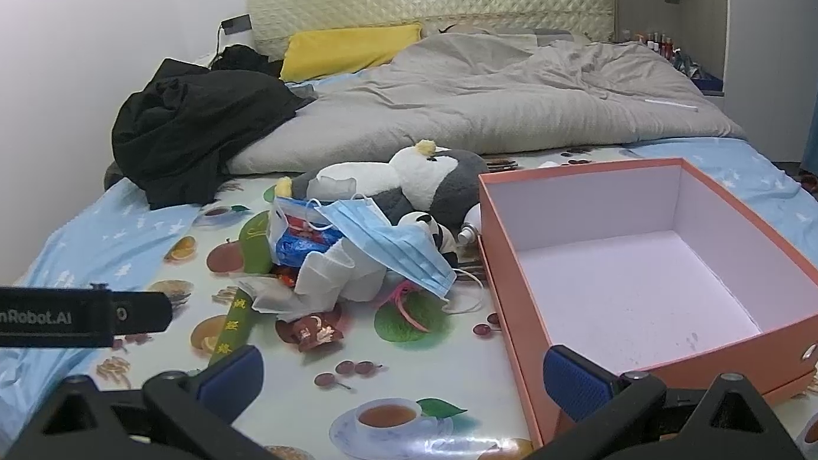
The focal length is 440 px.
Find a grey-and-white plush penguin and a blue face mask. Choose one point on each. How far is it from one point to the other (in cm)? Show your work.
Grey-and-white plush penguin: at (433, 175), depth ≈ 60.3 cm
Blue face mask: at (397, 246), depth ≈ 48.4 cm
Difference across the image ≈ 10.8 cm
Depth difference = 60.3 - 48.4 = 11.9 cm
Distance = sqrt(difference across the image^2 + depth difference^2) = sqrt(10.8^2 + 11.9^2) = 16.1 cm
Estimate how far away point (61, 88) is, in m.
1.206
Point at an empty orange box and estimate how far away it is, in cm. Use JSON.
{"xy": [634, 264], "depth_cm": 52.5}
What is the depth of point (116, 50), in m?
1.506
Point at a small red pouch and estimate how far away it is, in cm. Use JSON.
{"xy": [312, 332], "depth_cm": 47.0}
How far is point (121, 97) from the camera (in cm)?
158.9
